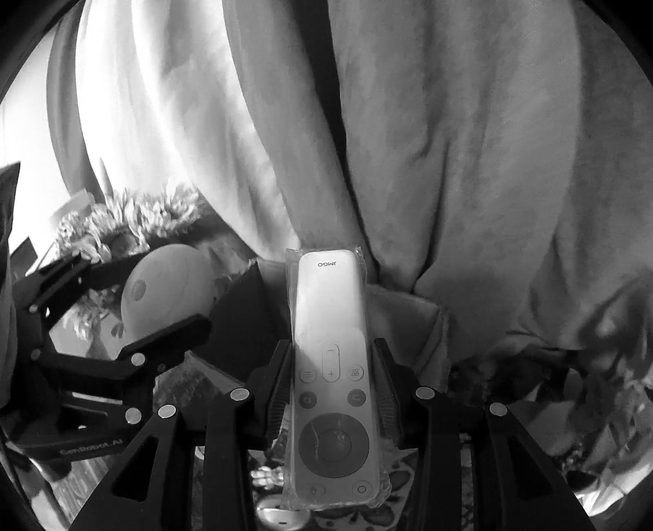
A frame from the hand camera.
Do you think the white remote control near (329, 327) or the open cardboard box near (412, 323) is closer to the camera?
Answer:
The white remote control.
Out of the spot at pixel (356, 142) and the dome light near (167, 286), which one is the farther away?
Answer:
The spot at pixel (356, 142).
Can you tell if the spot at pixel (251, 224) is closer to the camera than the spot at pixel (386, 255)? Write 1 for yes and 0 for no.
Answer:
0
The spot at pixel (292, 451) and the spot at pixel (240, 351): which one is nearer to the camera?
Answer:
The spot at pixel (292, 451).
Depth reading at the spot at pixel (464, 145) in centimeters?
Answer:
14.4 centimetres.
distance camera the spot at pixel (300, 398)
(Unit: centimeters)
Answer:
9.9 centimetres.
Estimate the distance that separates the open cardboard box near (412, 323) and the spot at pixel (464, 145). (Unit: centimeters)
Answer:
19.6 centimetres.
